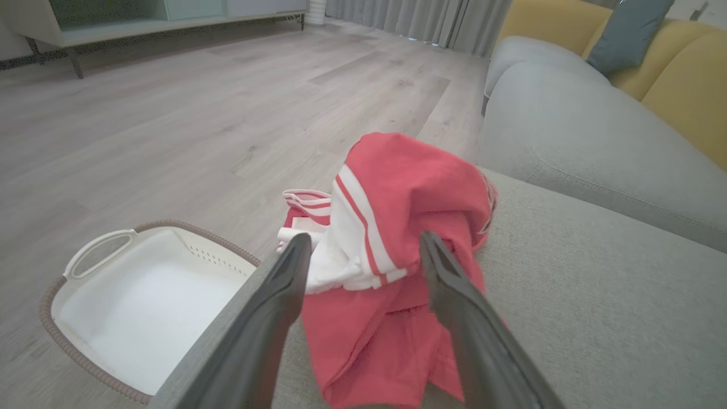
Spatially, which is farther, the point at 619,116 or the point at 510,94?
the point at 510,94

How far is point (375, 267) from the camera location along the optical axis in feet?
0.44

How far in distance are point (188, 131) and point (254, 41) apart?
4.811 feet

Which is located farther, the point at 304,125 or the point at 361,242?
the point at 304,125

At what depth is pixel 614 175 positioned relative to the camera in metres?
0.50

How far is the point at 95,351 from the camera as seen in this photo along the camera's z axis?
0.36m

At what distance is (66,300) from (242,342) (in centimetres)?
55.1

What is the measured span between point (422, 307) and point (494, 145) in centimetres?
73.7

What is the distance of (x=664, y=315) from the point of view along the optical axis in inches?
8.73

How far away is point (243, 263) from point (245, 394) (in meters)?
0.47

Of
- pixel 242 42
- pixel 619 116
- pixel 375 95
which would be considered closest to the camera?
pixel 619 116

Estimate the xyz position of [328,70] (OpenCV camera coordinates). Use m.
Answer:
(-0.231, -0.966, 1.808)

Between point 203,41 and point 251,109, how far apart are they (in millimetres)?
1161

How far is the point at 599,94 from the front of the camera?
2.956 ft

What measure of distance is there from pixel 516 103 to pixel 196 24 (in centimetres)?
181.8

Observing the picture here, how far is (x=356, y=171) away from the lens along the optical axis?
164 mm

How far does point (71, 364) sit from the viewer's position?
0.43m

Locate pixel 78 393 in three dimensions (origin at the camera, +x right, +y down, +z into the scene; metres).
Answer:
(-0.451, 0.280, 0.405)

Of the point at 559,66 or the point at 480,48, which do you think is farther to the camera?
the point at 480,48

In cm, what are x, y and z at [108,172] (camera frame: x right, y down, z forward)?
(-74.2, -12.8, 77.8)

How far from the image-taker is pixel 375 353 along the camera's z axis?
5.93 inches

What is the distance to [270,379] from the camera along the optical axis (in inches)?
2.61

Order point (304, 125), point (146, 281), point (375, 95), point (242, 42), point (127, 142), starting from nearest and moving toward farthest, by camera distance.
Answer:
point (146, 281)
point (127, 142)
point (304, 125)
point (375, 95)
point (242, 42)
